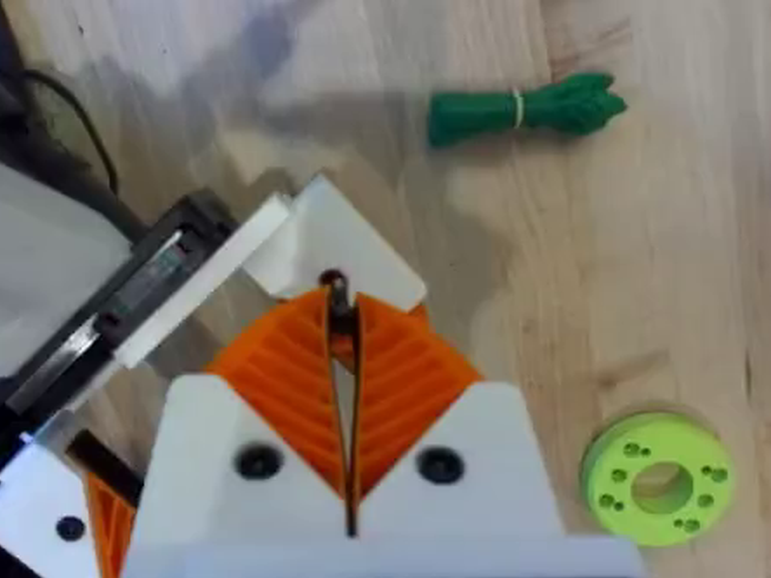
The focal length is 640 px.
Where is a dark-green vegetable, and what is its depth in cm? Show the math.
Location: (527, 113)
Opposite edges: (427, 125), (622, 98)
Size in the image = sqrt((622 - 427)^2 + (125 - 98)^2) = 197 px
Physical size: about 10.0 cm
Depth = focal length * physical size / size in the image = 640 * 10.0 / 197 = 32.5 cm
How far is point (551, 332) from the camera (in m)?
0.40
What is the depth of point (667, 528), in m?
0.41
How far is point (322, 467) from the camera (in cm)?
12.4
